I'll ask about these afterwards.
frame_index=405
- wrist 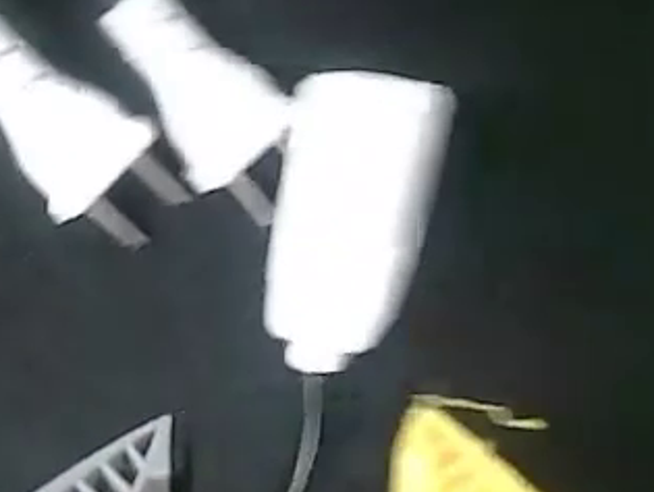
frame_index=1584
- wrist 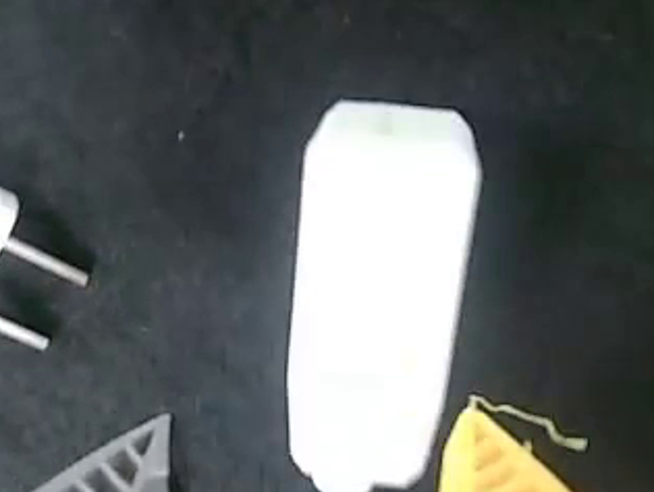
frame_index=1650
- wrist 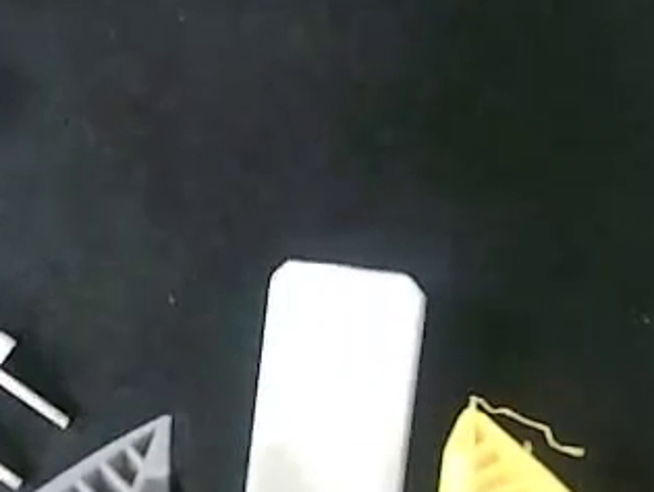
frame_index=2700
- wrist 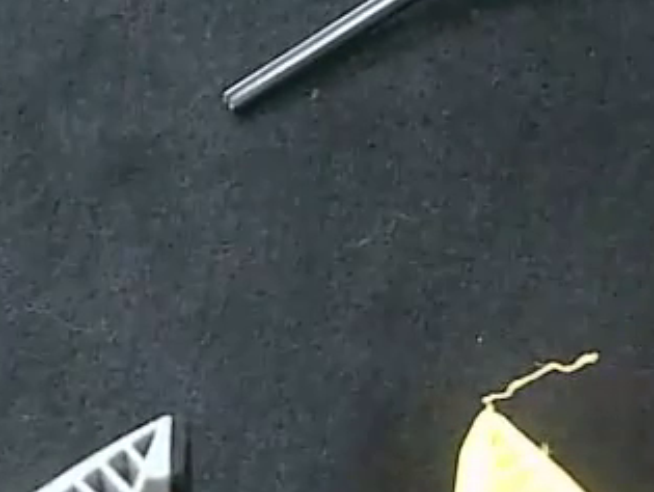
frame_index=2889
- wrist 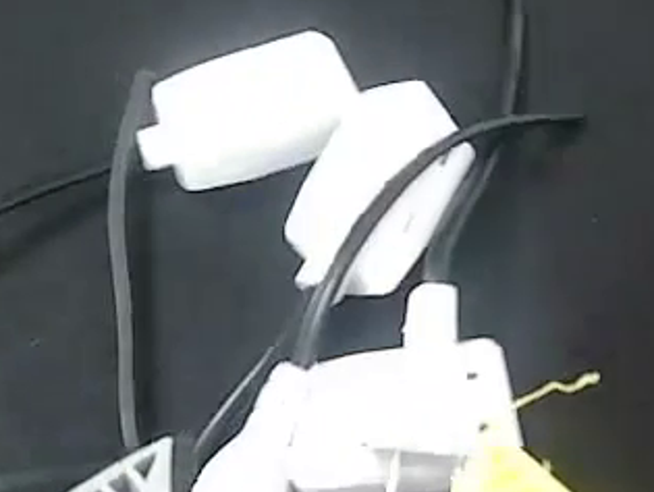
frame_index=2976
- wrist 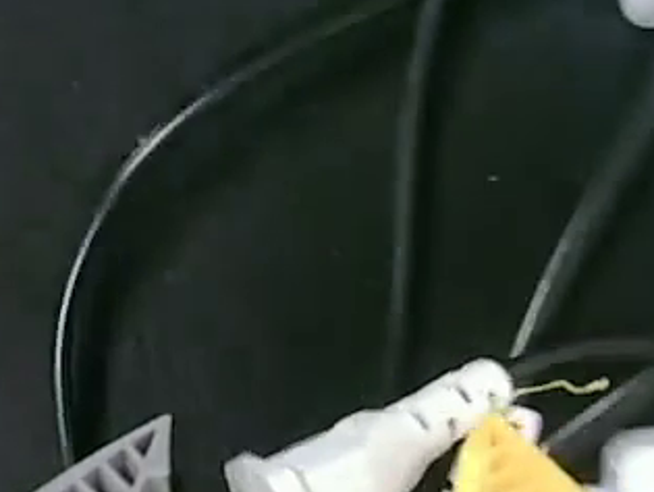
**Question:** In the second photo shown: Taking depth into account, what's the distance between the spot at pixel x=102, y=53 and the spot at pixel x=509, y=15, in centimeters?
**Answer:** 6.1

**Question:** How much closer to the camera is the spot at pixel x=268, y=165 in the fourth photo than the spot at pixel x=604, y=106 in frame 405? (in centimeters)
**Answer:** 2.9

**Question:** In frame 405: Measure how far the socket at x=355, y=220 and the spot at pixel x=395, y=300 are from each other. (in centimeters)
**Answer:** 2.9

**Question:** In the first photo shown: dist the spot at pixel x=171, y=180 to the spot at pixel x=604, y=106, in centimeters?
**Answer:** 8.9

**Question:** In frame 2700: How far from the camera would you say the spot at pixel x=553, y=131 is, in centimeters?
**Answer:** 16.5

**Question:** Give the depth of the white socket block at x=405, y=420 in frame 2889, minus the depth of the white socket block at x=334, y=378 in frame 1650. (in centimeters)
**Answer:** 6.4

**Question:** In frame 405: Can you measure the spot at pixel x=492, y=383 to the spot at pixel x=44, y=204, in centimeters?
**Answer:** 10.2

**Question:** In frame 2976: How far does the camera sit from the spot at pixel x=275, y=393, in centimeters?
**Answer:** 14.3

